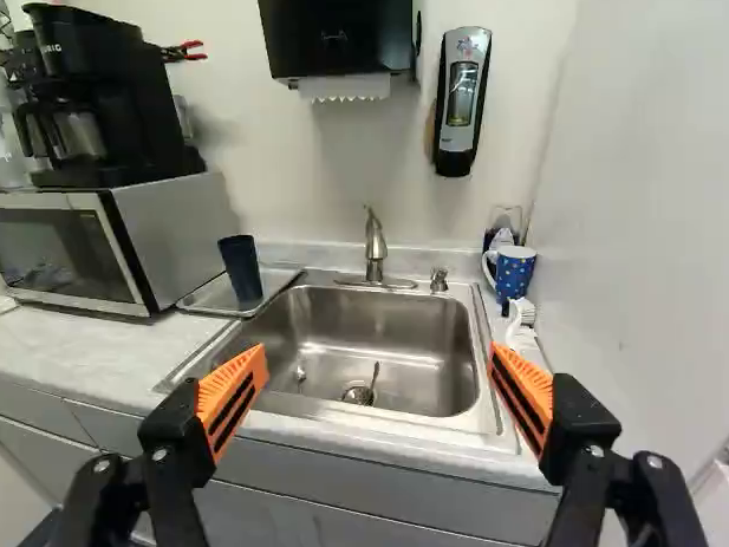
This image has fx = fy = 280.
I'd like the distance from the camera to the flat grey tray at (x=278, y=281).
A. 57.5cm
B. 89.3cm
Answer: B
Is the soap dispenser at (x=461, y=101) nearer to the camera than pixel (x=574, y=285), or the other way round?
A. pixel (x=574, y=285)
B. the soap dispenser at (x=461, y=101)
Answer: A
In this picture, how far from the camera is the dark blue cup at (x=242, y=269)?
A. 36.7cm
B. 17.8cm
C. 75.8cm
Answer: C
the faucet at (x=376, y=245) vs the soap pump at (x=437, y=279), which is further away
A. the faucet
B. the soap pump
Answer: B
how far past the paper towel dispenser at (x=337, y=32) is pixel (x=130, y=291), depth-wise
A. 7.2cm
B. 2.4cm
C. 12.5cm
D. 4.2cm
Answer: C
